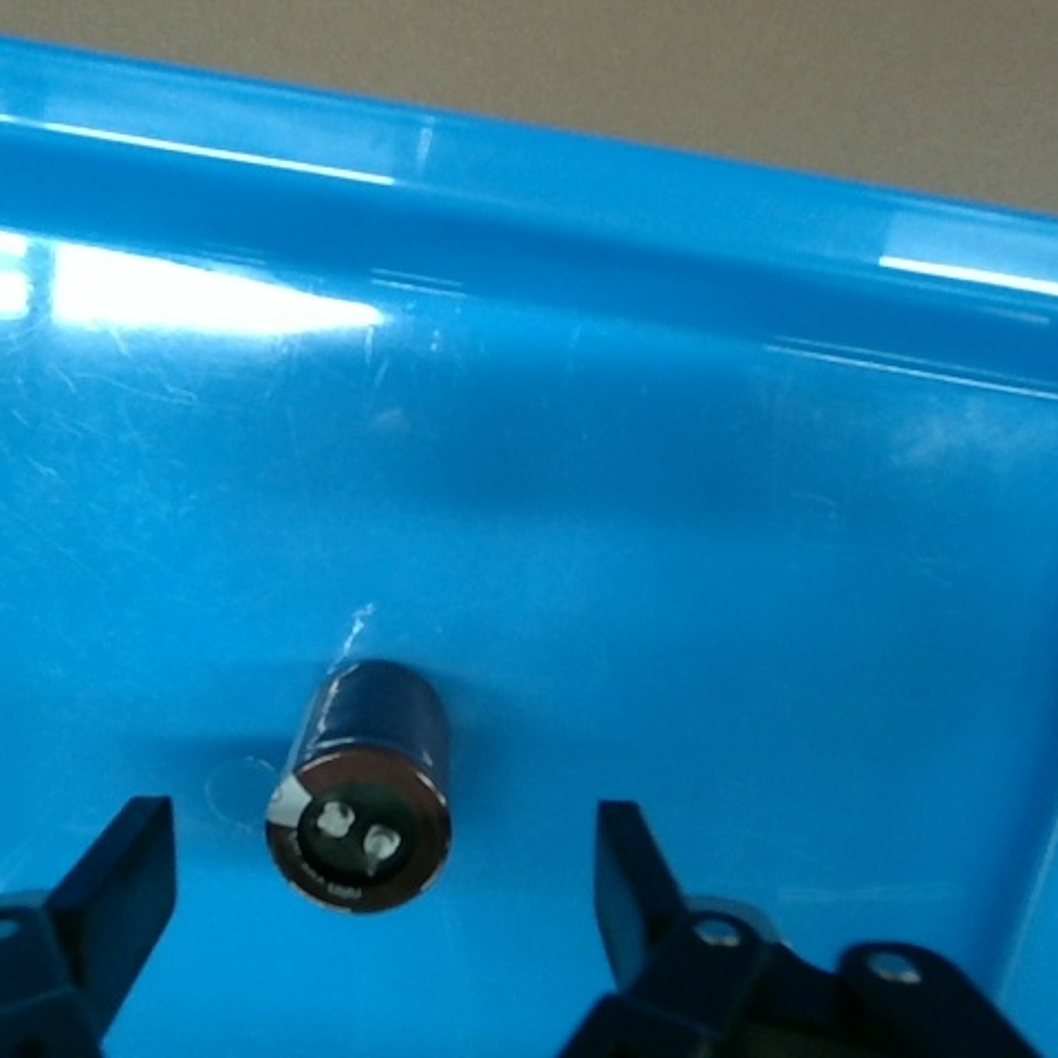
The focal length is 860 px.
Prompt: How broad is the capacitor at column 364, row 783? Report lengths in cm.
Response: 2.9 cm.

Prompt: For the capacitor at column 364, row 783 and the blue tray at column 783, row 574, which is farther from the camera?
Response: The blue tray.

